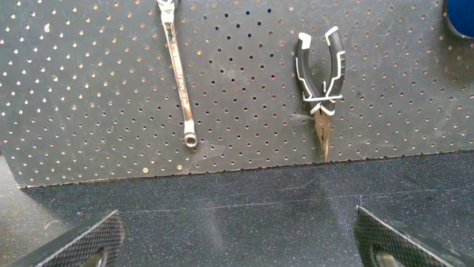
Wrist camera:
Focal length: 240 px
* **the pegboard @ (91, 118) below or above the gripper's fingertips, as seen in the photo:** above
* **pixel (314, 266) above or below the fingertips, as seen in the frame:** below
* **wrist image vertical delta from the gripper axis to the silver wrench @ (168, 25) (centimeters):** up 6
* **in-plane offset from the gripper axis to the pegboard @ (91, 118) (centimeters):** left 21, down 6
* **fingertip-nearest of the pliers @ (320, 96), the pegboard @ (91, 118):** pliers
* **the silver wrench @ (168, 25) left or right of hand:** left
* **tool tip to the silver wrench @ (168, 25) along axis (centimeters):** 23
